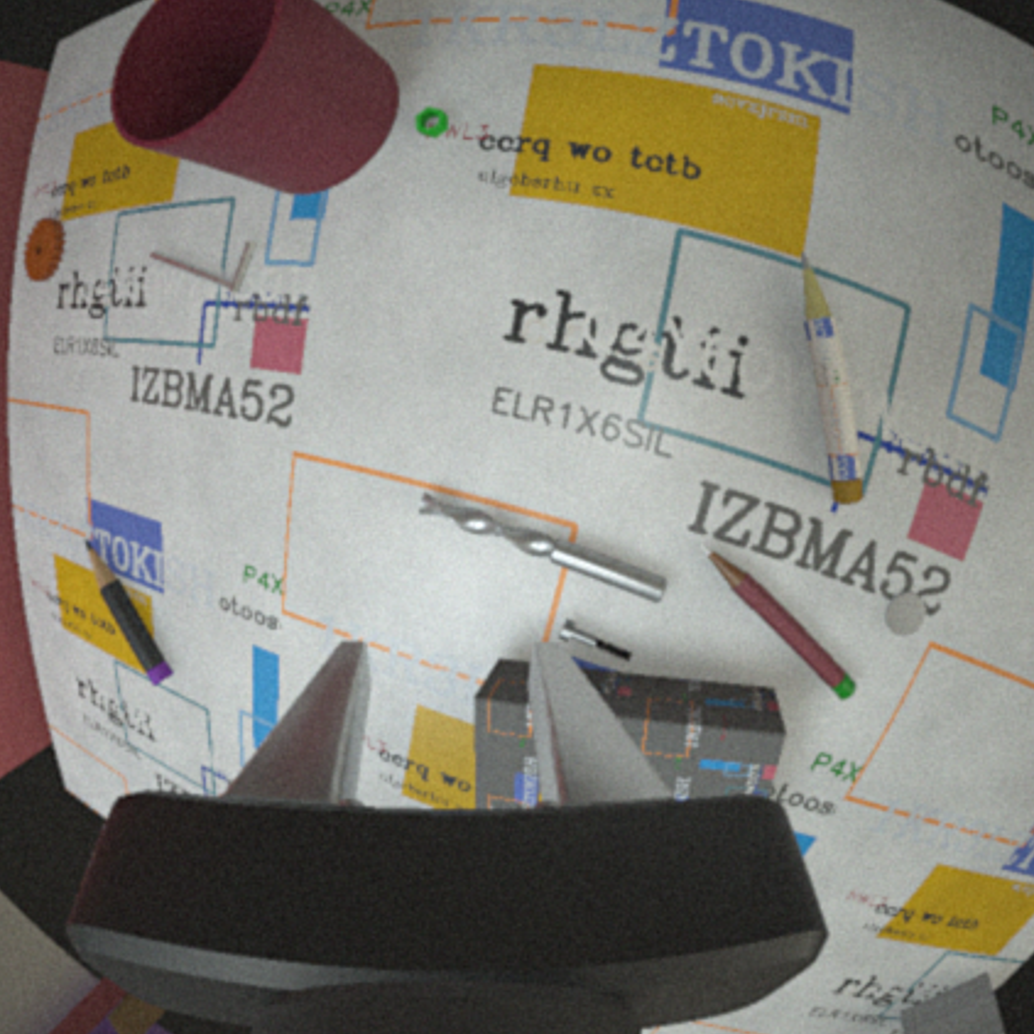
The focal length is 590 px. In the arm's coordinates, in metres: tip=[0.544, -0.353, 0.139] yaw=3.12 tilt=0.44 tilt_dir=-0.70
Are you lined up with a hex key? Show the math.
Hex key: pixel (207, 273)
Spot straight below the gripper: (539, 550)
Offset right in the picture ~ -0.177 m
Offset up in the picture ~ 0.133 m
Picture right, in the arm's axes = (cos(yaw), sin(yaw)) = (cos(3.12), sin(3.12)) = (-1.000, 0.022)
Picture up, in the arm's axes = (-sin(yaw), cos(yaw)) = (-0.022, -1.000)
Move = offset right * picture right + offset up * picture up = -0.177 * (-1.000, 0.022) + 0.133 * (-0.022, -1.000) = (0.174, -0.137) m
New position = tip + move = (0.544, -0.353) + (0.174, -0.137) = (0.718, -0.490) m
Distance to move = sqrt(0.174**2 + (-0.137)**2) = 0.221 m
Lined up (within 0.02 m)? 0.221 >= 0.02, so no
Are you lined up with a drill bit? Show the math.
Drill bit: pixel (554, 550)
Spot straight below the gripper: (539, 550)
Offset right in the picture ~ 0.007 m
Offset up in the picture ~ 0.001 m
Picture right, in the arm's axes = (cos(yaw), sin(yaw)) = (cos(3.12), sin(3.12)) = (-1.000, 0.022)
Picture up, in the arm's axes = (-sin(yaw), cos(yaw)) = (-0.022, -1.000)
Move = offset right * picture right + offset up * picture up = 0.007 * (-1.000, 0.022) + 0.001 * (-0.022, -1.000) = (-0.007, -0.001) m
New position = tip + move = (0.544, -0.353) + (-0.007, -0.001) = (0.537, -0.354) m
Distance to move = sqrt((-0.007)**2 + (-0.001)**2) = 0.007 m
Lined up (within 0.02 m)? 0.007 < 0.02, so yes
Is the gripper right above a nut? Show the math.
Nut: pixel (427, 116)
Spot straight below the gripper: (539, 550)
Offset right in the picture ~ -0.053 m
Offset up in the picture ~ 0.194 m
Picture right, in the arm's axes = (cos(yaw), sin(yaw)) = (cos(3.12), sin(3.12)) = (-1.000, 0.022)
Picture up, in the arm's axes = (-sin(yaw), cos(yaw)) = (-0.022, -1.000)
Move = offset right * picture right + offset up * picture up = -0.053 * (-1.000, 0.022) + 0.194 * (-0.022, -1.000) = (0.049, -0.195) m
New position = tip + move = (0.544, -0.353) + (0.049, -0.195) = (0.593, -0.548) m
Distance to move = sqrt(0.049**2 + (-0.195)**2) = 0.201 m
Lined up (within 0.02 m)? 0.201 >= 0.02, so no
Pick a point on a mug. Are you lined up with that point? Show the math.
Mug: pixel (280, 109)
Spot straight below the gripper: (539, 550)
Offset right in the picture ~ -0.083 m
Offset up in the picture ~ 0.176 m
Picture right, in the arm's axes = (cos(yaw), sin(yaw)) = (cos(3.12), sin(3.12)) = (-1.000, 0.022)
Picture up, in the arm's axes = (-sin(yaw), cos(yaw)) = (-0.022, -1.000)
Move = offset right * picture right + offset up * picture up = -0.083 * (-1.000, 0.022) + 0.176 * (-0.022, -1.000) = (0.079, -0.178) m
New position = tip + move = (0.544, -0.353) + (0.079, -0.178) = (0.623, -0.531) m
Distance to move = sqrt(0.079**2 + (-0.178)**2) = 0.195 m
Lined up (within 0.02 m)? 0.195 >= 0.02, so no
